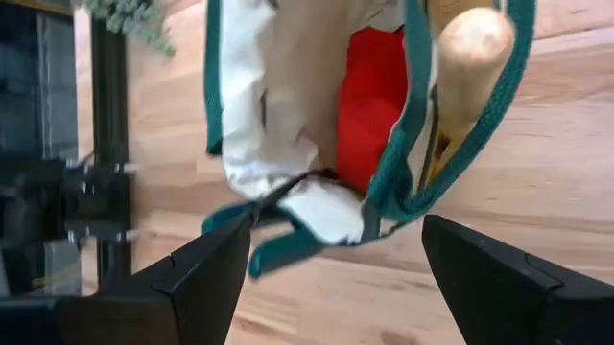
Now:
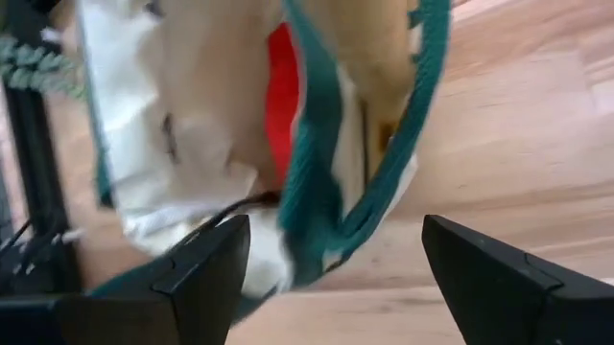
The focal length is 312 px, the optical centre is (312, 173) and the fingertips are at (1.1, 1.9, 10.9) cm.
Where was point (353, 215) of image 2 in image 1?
[415, 199]
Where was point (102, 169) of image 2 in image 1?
[218, 124]
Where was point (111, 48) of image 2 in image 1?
[238, 30]
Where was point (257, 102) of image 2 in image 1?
[329, 91]
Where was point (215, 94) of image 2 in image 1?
[300, 79]
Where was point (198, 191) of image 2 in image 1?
[273, 156]
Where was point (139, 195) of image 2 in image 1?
[238, 149]
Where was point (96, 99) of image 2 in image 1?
[220, 70]
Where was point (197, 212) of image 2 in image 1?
[273, 173]
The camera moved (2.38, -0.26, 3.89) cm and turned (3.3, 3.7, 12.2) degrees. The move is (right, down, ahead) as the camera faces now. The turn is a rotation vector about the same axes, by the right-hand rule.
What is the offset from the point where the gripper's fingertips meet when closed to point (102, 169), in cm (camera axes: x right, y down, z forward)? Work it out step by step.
In image 1: (218, 124)
Lens distortion: small
Corrected for the turn = (218, 124) rotated by (-3.3, -3.7, -12.2) degrees = (190, 165)
Shift in x = 190 - 102 = 88 px
Pixels from centre = 190 - 312 = -122 px
Depth = (focal length * move right - pixels from centre * move ahead) / shift = (312 * 2.38 - (-122) * 3.89) / 88 = (742.56 - (-474.58)) / 88 = 1217.14 / 88 = 13.8 cm
Right of the camera = (x - centre x) * depth / focal length = (102 - 312) * 13.8 / 312 = -9.3 cm
Down from the camera = (y - centre y) * depth / focal length = (169 - 173) * 13.8 / 312 = -0.2 cm
From the fingertips = (right, down, depth) - fingertips = (-9.3, -0.2, 13.8) - (1.1, 1.9, 10.9) = (-10.4, -2.1, 2.9) cm
If I closed now, would that point be between the fingertips? no
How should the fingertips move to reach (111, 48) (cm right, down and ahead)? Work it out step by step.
In image 1: (238, 30)
Lens distortion: small
Corrected for the turn = (238, 30) rotated by (-3.3, -3.7, -12.2) degrees = (192, 69)
Shift in x = 192 - 111 = 81 px
Pixels from centre = 192 - 312 = -120 px
Depth = (focal length * move right - pixels from centre * move ahead) / shift = (312 * 2.38 - (-120) * 3.89) / 81 = (742.56 - (-466.8)) / 81 = 1209.36 / 81 = 14.9 cm
Right of the camera ~ -9.7 cm
Down from the camera ~ -6.1 cm
From the fingertips = (right, down, depth) - fingertips = (-9.7, -6.1, 14.9) - (1.1, 1.9, 10.9) = (-10.8, -8.0, 4.0) cm
If I closed now, would that point be between the fingertips? no
